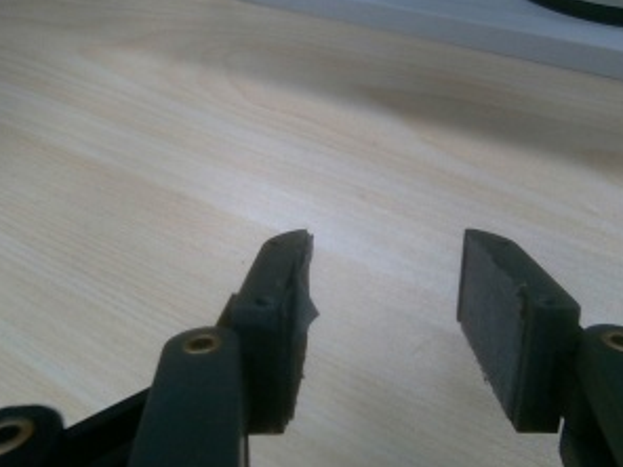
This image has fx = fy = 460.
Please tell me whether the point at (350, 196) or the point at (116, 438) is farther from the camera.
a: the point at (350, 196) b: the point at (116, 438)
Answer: a
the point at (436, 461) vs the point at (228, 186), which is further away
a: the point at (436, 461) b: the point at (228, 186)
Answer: b
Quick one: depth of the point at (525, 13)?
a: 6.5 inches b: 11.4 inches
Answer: a
